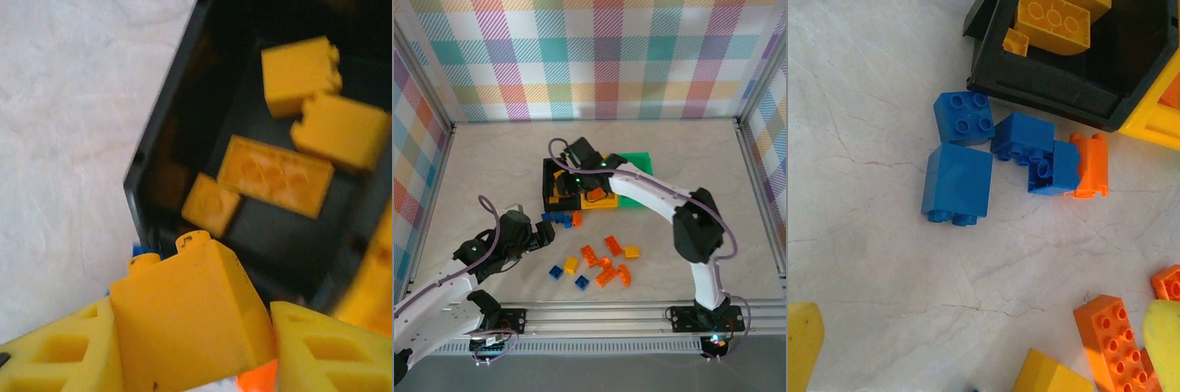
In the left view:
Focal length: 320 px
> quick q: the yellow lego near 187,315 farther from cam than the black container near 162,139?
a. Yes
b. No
b
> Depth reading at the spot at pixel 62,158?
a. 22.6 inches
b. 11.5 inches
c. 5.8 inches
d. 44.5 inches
b
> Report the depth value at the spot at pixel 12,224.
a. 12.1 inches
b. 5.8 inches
a
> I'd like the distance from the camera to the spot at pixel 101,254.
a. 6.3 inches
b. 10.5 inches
b
